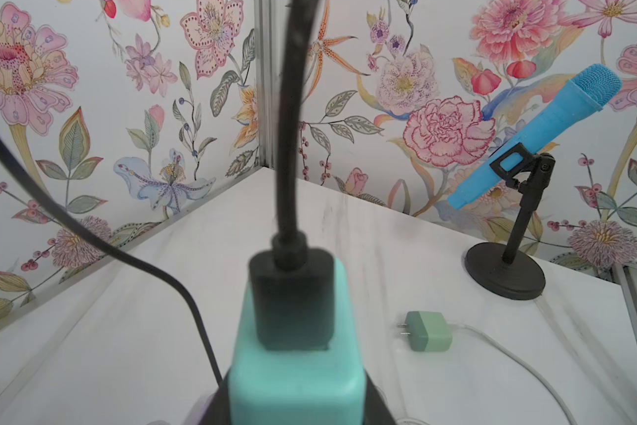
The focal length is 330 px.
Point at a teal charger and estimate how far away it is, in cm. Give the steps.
Pixel: (298, 393)
Endpoints: (228, 386), (366, 376)
Size in the image = sqrt((366 - 228)^2 + (386 - 376)^2) = 138 px
Real size: about 2.8 cm
Distance from the camera = focal length * real size / size in the image = 330 * 2.8 / 138 = 6.7 cm
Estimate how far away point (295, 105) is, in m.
0.060
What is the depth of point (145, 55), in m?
0.546
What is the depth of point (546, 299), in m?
0.490
